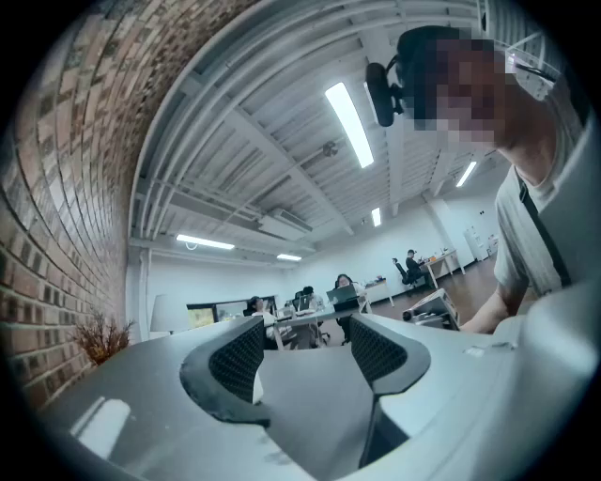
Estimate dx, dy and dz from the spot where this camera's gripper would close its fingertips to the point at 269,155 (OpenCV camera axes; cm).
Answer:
(-40.7, -113.7, 149.7)

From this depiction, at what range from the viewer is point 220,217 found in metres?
2.41

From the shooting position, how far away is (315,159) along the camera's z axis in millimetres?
2008

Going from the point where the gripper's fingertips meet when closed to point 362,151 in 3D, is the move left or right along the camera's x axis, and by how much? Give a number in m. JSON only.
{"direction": "right", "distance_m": 0.717}

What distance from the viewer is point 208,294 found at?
326.9 cm

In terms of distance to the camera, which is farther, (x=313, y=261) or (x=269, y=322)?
(x=313, y=261)

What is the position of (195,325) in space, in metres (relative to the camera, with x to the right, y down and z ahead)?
(-2.715, 2.166, 2.820)

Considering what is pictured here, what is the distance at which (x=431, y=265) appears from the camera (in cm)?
287.3

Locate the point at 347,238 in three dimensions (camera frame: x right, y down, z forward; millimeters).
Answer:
(1539, -104, 4586)

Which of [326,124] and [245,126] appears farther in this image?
[326,124]

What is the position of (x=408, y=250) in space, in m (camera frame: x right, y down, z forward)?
(3.103, 0.266, 3.574)

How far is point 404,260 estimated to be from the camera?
355.7 cm

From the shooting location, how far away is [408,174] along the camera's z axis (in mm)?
2762

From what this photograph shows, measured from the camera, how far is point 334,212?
10.793 ft

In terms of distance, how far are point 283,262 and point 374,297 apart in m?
3.14

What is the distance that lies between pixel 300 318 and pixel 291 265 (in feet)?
12.43

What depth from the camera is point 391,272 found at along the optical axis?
3.66 m

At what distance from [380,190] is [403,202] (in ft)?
5.07

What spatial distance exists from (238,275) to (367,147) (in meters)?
4.44

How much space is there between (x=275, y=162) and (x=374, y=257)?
12.351ft

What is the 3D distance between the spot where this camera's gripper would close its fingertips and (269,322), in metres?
2.07

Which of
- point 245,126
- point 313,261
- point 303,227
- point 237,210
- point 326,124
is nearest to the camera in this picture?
point 245,126

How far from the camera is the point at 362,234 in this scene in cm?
438.4

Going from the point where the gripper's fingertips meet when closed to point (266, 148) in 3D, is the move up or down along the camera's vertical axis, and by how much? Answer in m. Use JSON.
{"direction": "up", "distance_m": 1.172}

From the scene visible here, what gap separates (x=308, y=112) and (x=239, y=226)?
229.5 cm

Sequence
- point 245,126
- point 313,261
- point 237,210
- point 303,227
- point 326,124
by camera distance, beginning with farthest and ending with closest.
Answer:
point 313,261, point 303,227, point 237,210, point 326,124, point 245,126

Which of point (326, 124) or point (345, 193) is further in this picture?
point (345, 193)
